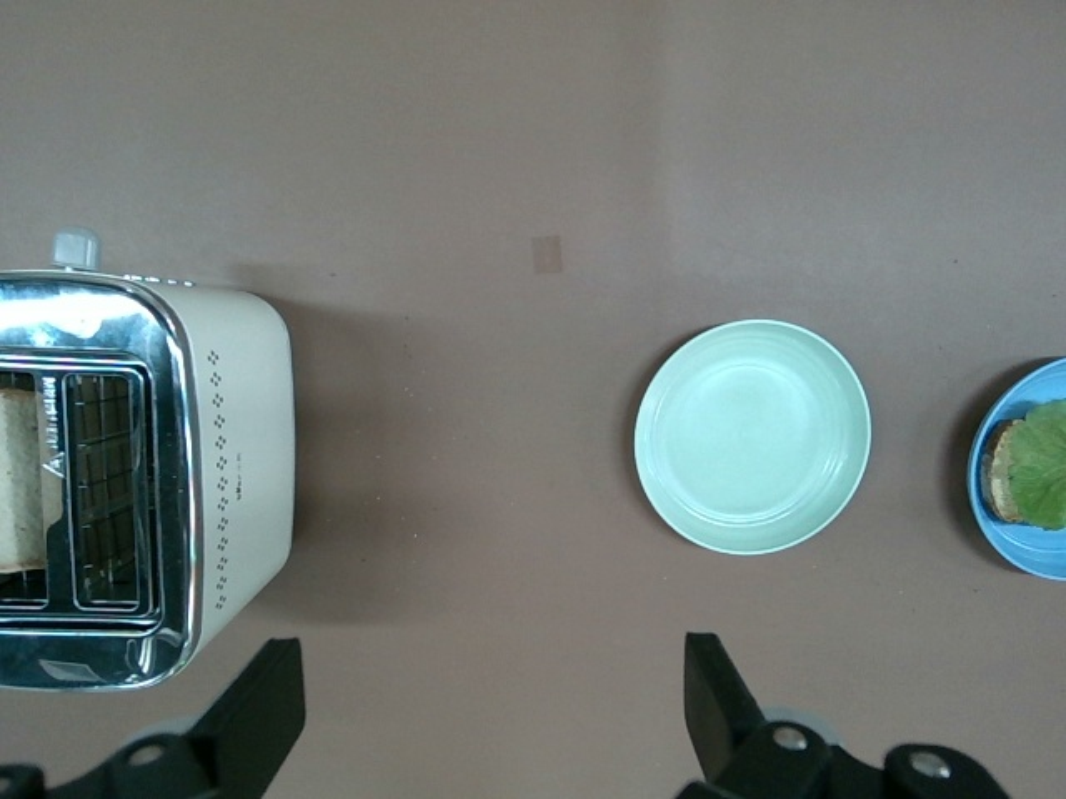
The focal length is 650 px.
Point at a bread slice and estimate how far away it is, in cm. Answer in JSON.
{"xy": [996, 495], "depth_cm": 55.3}
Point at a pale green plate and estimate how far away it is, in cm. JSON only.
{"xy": [753, 420], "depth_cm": 55.0}
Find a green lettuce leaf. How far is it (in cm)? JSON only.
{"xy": [1038, 445], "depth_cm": 53.6}
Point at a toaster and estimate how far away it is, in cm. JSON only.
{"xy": [150, 431], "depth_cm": 36.3}
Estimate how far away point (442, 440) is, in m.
0.555
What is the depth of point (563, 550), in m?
0.570
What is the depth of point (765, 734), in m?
0.106
